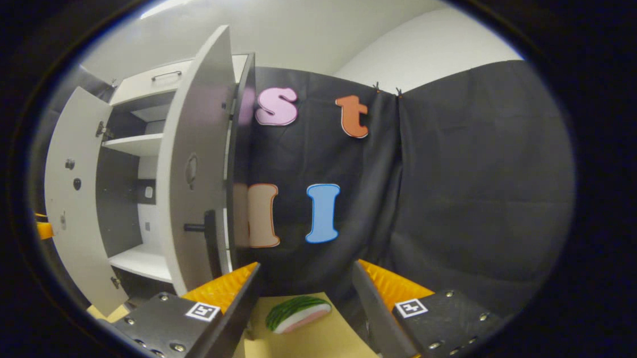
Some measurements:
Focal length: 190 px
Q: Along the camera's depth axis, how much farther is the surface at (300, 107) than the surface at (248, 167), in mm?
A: 139mm.
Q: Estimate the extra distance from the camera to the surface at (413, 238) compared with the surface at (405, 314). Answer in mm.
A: 744mm.
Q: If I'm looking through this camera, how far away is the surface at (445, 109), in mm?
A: 711mm.
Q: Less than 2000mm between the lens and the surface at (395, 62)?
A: Yes.
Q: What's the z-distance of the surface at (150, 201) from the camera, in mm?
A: 502mm.
